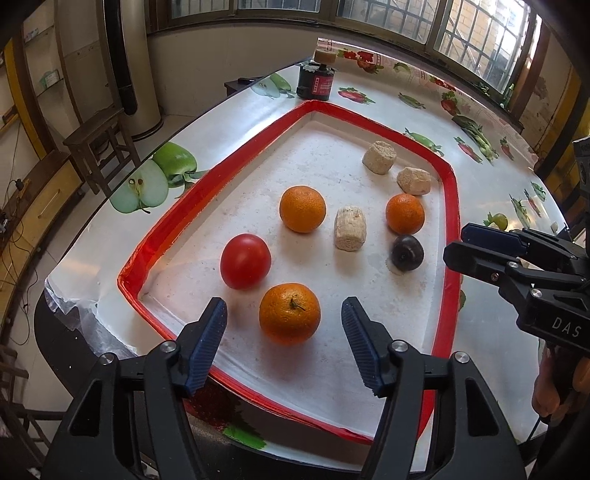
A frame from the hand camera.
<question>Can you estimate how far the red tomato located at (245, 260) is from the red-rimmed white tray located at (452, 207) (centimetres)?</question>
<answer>I get 21.2 centimetres.</answer>
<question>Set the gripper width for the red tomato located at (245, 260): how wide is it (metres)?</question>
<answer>I'd estimate 0.030 metres.</answer>
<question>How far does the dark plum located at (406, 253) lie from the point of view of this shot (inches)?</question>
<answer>Roughly 5.9 inches from the viewpoint.</answer>
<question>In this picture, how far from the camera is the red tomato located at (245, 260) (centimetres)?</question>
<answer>Estimated at 12.8 centimetres.</answer>
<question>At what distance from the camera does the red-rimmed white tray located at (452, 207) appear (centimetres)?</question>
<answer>About 18.8 centimetres.</answer>
